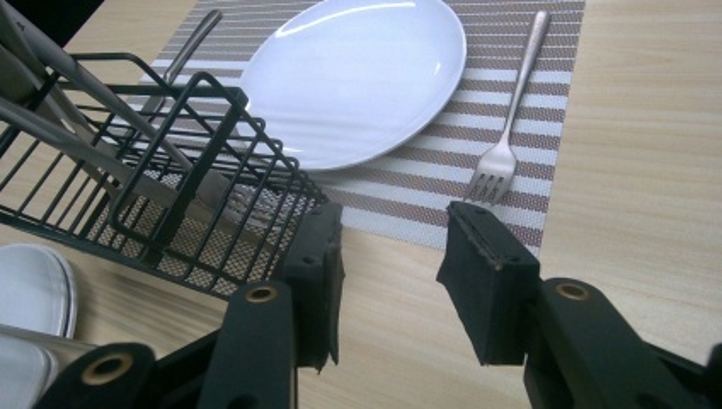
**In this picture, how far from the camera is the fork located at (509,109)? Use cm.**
It's about 25.6 centimeters away.

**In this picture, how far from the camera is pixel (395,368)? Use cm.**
It's about 20.6 centimeters away.

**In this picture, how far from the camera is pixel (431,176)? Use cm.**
It's about 25.5 centimeters away.

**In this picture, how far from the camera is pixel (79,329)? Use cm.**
It's about 28.7 centimeters away.

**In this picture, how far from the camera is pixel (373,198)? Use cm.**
It's about 26.1 centimeters away.

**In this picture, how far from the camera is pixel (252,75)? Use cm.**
It's about 34.7 centimeters away.

